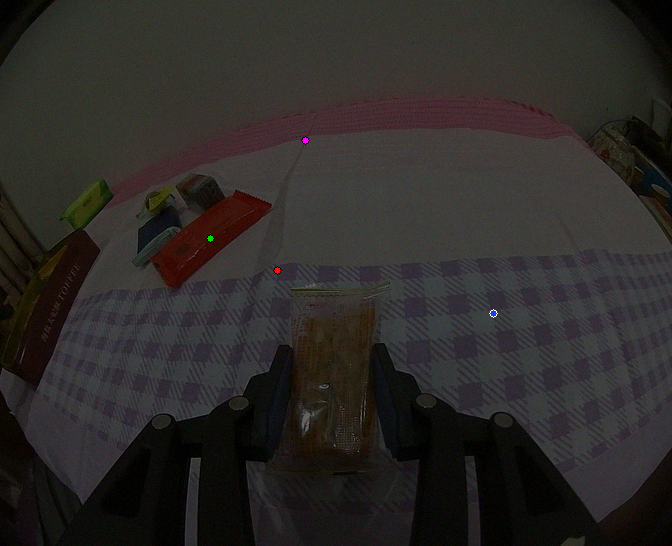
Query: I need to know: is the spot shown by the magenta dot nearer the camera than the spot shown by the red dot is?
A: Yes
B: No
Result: B
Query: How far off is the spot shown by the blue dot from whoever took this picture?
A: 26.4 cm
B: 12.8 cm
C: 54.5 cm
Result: B
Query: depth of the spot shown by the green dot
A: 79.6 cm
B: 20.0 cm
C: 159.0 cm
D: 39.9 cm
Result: B
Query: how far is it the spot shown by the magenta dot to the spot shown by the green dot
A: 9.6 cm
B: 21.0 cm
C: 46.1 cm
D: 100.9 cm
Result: B
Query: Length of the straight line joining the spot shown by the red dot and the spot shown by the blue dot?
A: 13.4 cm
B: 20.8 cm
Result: A
